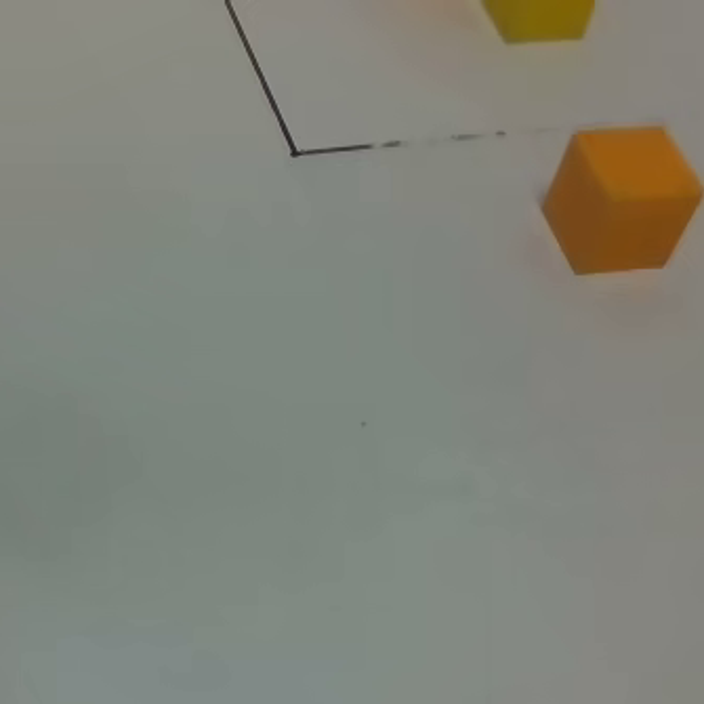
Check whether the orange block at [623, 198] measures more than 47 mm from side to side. yes
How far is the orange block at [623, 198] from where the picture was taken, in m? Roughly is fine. around 0.47 m
